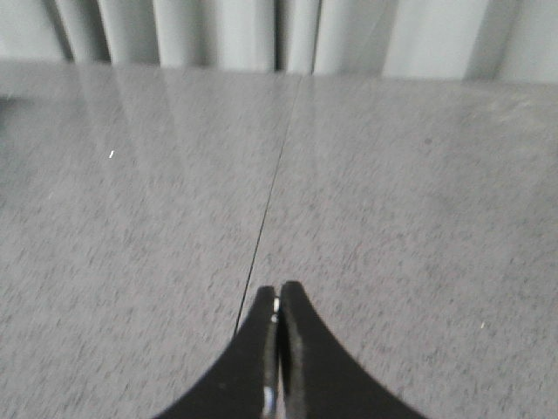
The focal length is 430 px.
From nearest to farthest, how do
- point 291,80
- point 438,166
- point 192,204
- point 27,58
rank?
point 192,204 < point 438,166 < point 291,80 < point 27,58

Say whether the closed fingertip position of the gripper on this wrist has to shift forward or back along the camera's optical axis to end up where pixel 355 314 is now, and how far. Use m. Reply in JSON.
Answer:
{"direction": "forward", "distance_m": 0.195}

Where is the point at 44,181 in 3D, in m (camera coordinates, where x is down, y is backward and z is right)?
(-0.019, -0.451, -0.241)

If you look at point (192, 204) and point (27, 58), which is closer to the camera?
point (192, 204)

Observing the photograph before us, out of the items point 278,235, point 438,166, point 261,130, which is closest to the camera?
point 278,235

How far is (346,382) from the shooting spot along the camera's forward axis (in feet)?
0.227

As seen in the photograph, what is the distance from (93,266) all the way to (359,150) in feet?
0.996

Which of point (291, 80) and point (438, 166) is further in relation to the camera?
point (291, 80)

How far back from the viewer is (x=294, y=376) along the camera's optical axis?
0.075 m

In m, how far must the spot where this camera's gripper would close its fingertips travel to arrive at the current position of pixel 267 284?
0.223

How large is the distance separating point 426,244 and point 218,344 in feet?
0.636

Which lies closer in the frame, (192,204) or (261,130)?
(192,204)

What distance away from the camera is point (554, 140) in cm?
50.8

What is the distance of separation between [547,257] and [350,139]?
0.790 ft

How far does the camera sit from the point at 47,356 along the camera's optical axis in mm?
287

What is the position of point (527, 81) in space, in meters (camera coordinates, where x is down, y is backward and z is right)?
(-0.177, -0.650, 0.377)

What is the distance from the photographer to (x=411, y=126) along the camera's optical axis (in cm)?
54.1

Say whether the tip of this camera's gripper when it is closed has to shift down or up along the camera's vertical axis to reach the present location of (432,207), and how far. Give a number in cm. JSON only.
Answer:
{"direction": "up", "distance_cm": 2.4}

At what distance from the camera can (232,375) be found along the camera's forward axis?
0.238 feet

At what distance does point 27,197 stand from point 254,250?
24.0cm

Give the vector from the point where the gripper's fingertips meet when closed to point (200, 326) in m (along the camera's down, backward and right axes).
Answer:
(0.058, -0.189, -0.057)

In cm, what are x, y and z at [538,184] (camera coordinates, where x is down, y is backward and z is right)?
(-1.5, -43.8, 26.5)

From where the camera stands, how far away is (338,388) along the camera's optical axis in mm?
68

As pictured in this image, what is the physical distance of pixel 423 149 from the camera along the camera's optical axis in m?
0.495

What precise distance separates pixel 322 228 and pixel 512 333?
16.5 cm

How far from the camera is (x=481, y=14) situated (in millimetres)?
596

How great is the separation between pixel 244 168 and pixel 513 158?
0.972 feet
